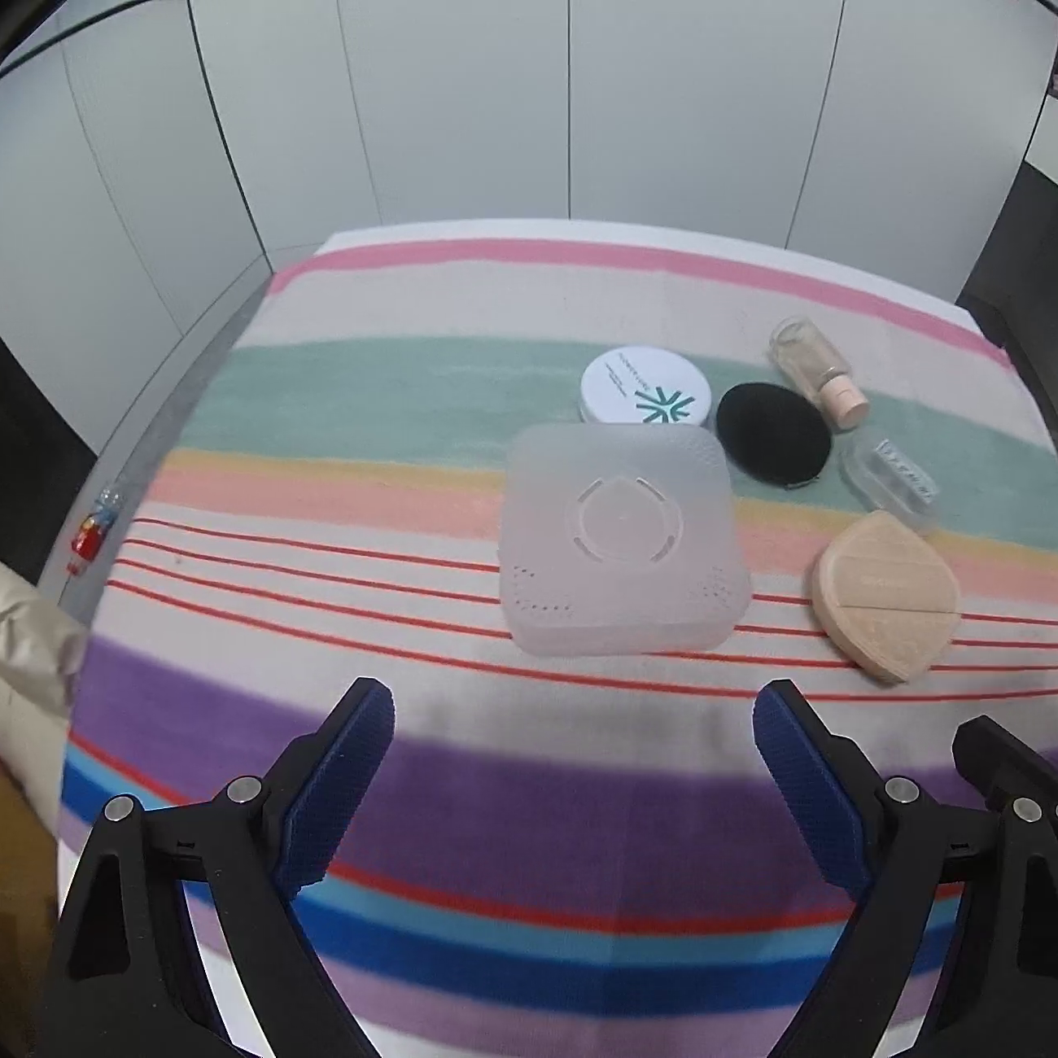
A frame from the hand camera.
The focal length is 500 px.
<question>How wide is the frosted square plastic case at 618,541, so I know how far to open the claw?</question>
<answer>0.077m wide.</answer>
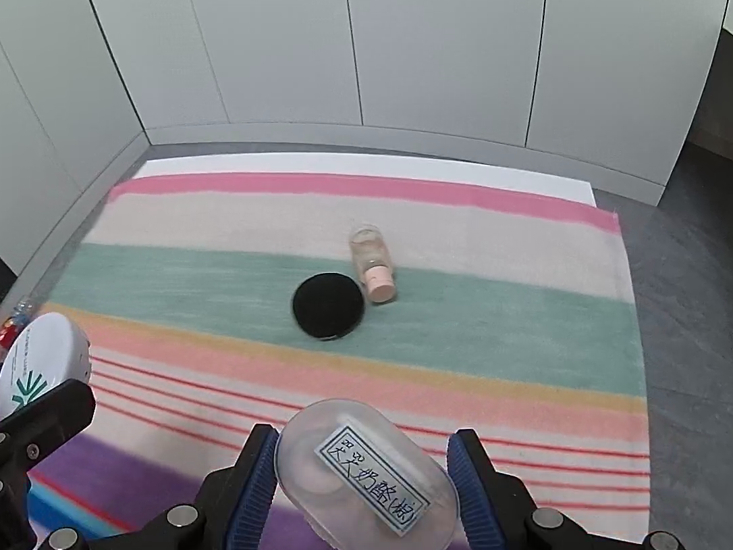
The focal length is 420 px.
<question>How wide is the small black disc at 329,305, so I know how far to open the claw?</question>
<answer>0.051m wide.</answer>
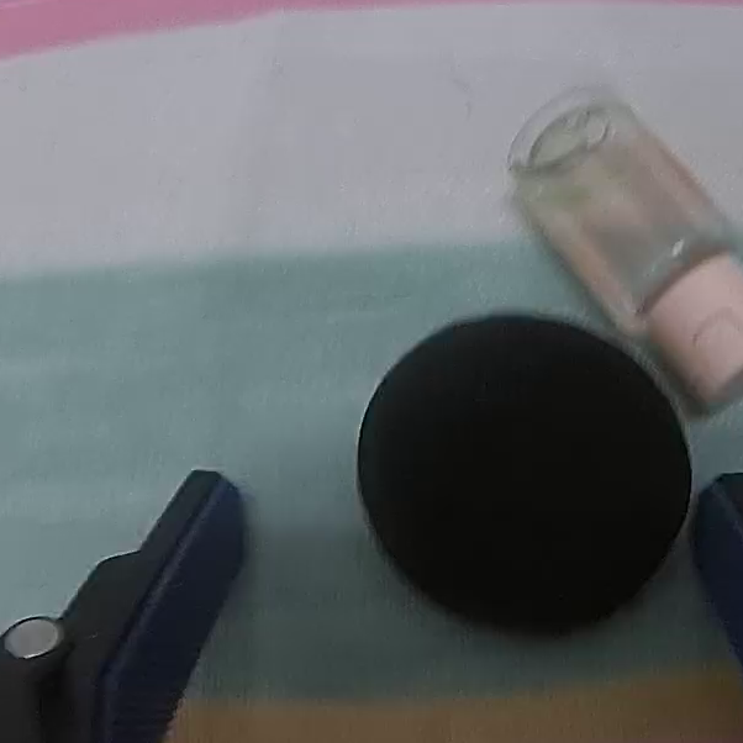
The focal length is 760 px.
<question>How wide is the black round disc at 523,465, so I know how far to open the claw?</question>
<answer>0.052m wide.</answer>
